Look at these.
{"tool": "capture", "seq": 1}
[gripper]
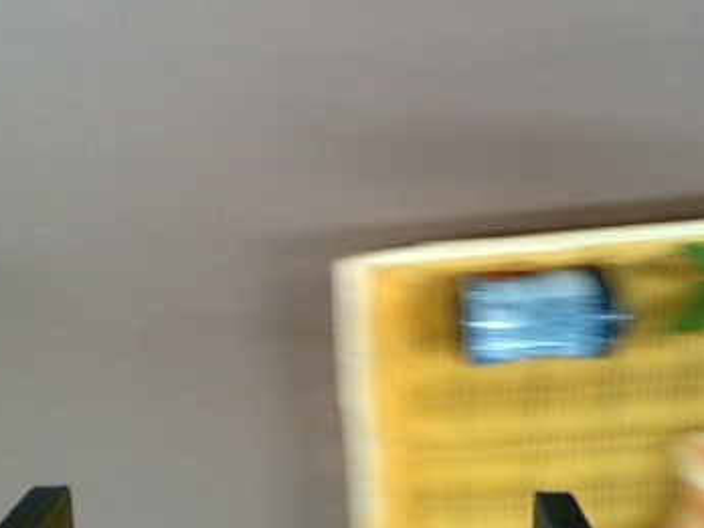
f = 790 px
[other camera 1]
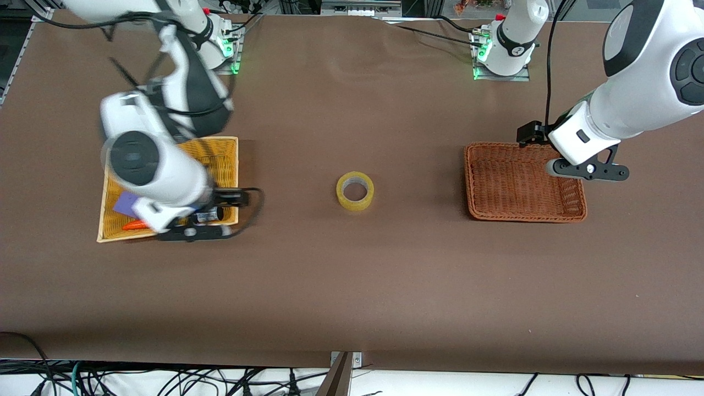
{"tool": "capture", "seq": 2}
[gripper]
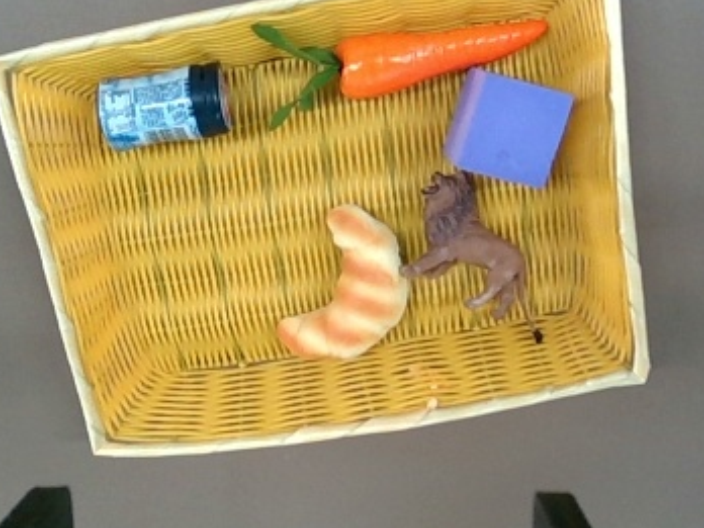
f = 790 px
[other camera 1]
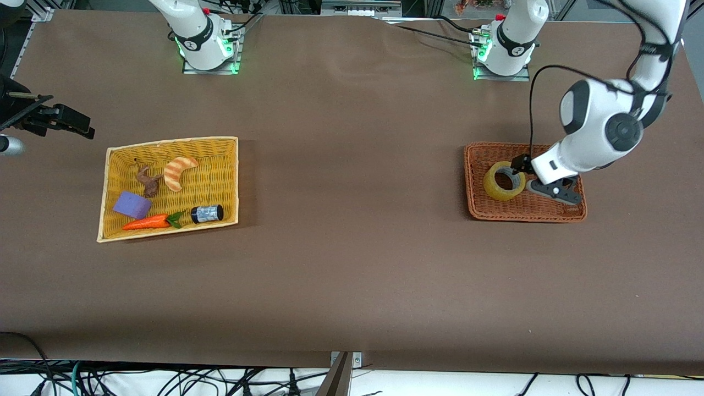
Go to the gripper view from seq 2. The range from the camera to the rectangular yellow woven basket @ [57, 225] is 522 mm.
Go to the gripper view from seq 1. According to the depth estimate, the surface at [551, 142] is 414 mm from the camera.
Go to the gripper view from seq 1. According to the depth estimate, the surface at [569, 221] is 427 mm from the camera.
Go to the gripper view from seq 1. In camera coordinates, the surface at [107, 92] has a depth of 402 mm.
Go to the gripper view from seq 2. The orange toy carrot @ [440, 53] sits 502 mm from the camera.
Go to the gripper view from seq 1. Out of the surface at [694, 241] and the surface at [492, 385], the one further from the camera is the surface at [492, 385].
